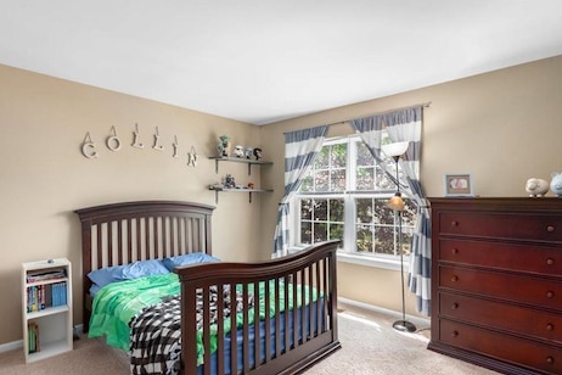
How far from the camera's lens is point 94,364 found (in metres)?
2.49

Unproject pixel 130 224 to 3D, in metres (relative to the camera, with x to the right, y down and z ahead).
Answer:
(-1.61, 0.41, 3.40)

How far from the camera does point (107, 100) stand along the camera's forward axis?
3364mm

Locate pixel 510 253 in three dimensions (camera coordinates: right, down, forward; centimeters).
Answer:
(171, 50, 229)

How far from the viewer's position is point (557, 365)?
2075mm

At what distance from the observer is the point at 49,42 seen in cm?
238

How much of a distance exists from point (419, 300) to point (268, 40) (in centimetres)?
275

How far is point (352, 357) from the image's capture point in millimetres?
2537

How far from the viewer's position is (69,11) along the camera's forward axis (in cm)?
199

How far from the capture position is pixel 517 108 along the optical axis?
8.84ft

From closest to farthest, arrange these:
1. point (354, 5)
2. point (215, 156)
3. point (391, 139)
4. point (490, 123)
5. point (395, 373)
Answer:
point (354, 5), point (395, 373), point (490, 123), point (391, 139), point (215, 156)

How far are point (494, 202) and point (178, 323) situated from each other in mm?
2378

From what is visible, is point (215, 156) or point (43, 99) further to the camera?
point (215, 156)

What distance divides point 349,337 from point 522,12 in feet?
9.13

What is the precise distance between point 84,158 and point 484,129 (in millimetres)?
3842

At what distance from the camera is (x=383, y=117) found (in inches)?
137

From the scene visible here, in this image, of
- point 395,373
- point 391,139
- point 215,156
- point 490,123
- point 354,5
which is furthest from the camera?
point 215,156

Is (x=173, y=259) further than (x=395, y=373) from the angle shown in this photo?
Yes

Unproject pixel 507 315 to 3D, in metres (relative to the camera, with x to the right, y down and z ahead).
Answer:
(1.69, 0.96, 2.28)

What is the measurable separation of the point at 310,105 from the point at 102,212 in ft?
8.45

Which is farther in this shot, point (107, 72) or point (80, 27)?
point (107, 72)

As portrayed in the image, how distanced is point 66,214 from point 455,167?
380 cm

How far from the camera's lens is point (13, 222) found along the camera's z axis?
2792 mm
